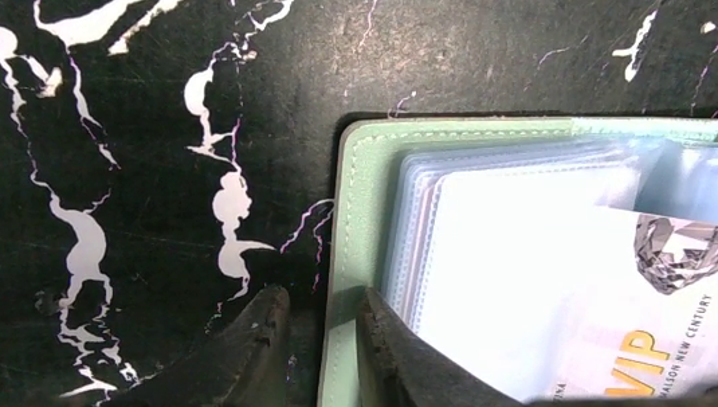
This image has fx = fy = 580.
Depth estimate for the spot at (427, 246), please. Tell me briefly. Its depth is about 0.135 metres.
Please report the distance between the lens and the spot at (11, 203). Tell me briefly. About 0.116 metres from the camera.
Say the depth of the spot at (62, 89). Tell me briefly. 0.108 metres.
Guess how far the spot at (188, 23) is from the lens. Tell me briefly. Estimated at 0.109 metres.
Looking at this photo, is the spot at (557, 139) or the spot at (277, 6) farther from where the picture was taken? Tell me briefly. I'd go with the spot at (557, 139).
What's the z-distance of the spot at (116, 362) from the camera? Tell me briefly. Depth: 0.144 metres.
